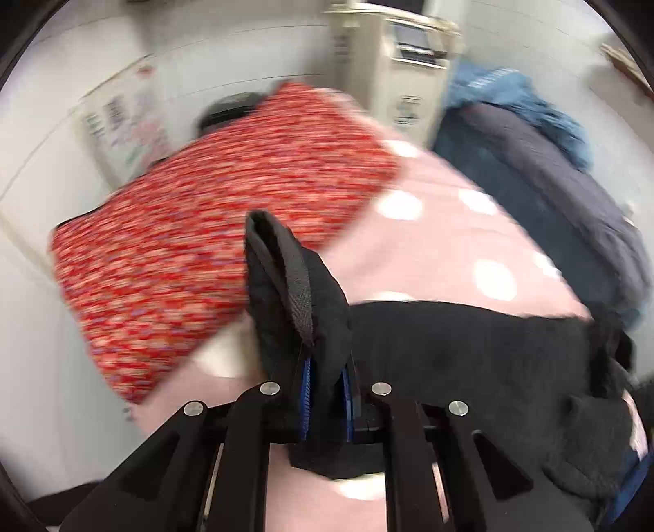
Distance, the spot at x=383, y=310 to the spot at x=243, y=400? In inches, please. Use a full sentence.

The distance from the spot at x=383, y=310 to the spot at x=243, y=400 is 8.3 in.

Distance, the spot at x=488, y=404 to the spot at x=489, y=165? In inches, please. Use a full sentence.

The distance from the spot at x=488, y=404 to the spot at x=489, y=165 is 42.1 in.

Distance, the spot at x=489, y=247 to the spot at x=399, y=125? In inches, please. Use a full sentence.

The distance from the spot at x=489, y=247 to the spot at x=399, y=125 is 28.5 in.

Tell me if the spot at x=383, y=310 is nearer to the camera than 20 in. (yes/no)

Yes.

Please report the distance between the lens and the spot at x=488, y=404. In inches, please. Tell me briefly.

The depth of the spot at x=488, y=404 is 8.1 in.

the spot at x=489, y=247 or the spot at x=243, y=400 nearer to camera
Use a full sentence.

When the spot at x=489, y=247 and the spot at x=243, y=400 are compared by distance to the camera, the closer is the spot at x=243, y=400.

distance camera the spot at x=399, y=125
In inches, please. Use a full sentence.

The camera is separated from the spot at x=399, y=125 by 33.3 in.

